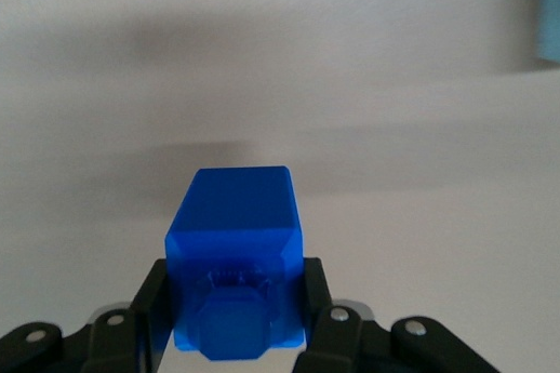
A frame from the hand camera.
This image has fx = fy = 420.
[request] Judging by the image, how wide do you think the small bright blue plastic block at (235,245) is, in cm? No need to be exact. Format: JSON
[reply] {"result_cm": 5}
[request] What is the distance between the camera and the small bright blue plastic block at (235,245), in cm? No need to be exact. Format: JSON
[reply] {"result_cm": 14}
